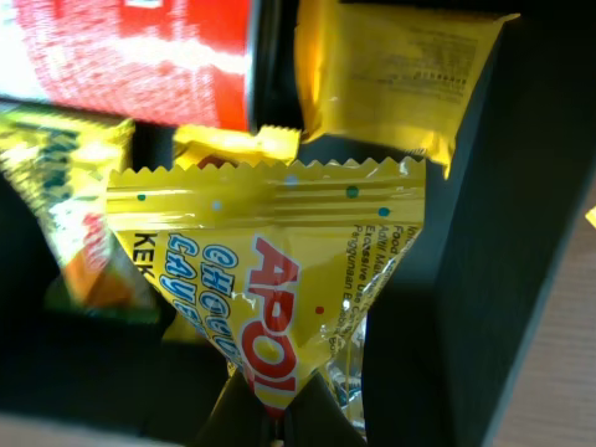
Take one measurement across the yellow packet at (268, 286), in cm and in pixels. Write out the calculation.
Real size: about 4.2 cm
Edge pixels: (265, 164), (273, 413)
Size in pixels = sqrt((273 - 265)^2 + (413 - 164)^2) = 249 px
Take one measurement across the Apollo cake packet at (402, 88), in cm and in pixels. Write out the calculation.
Real size: about 6.3 cm
Edge pixels: (296, 80), (471, 94)
Size in pixels = sqrt((471 - 296)^2 + (94 - 80)^2) = 176 px
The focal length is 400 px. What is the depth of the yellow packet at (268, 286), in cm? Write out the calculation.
Distance from the camera = focal length * real size / size in pixels = 400 * 4.2 / 249 = 6.7 cm
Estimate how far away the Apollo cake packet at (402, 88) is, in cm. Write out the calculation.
Distance from the camera = focal length * real size / size in pixels = 400 * 6.3 / 176 = 14.3 cm
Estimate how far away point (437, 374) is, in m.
0.18
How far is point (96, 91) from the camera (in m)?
0.12
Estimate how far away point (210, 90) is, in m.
0.11
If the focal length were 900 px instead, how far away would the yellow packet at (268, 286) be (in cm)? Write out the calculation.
Distance from the camera = focal length * real size / size in pixels = 900 * 4.2 / 249 = 15.2 cm
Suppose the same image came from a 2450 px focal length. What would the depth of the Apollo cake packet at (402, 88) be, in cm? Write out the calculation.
Distance from the camera = focal length * real size / size in pixels = 2450 * 6.3 / 176 = 87.7 cm
